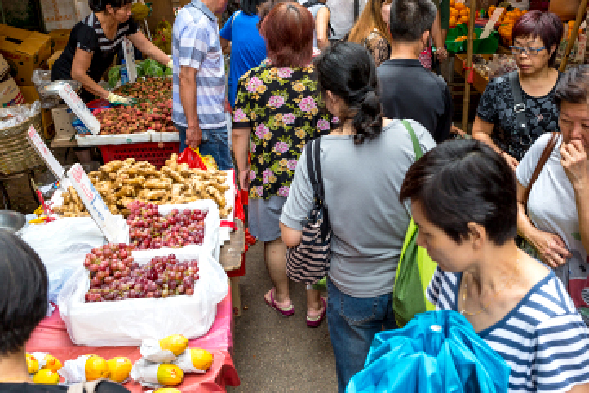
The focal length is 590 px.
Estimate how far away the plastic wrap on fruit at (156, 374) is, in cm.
228.5
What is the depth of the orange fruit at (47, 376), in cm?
214.3
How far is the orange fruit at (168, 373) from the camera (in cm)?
226.4
